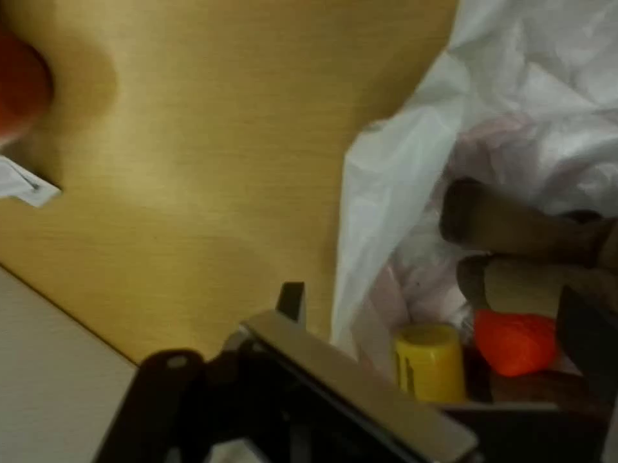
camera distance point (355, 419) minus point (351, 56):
-7in.
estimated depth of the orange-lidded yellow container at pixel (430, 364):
10in.
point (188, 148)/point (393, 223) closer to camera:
Point (393, 223).
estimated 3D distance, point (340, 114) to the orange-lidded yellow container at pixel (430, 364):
6in.
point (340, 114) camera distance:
11in.
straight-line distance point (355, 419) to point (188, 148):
10in.
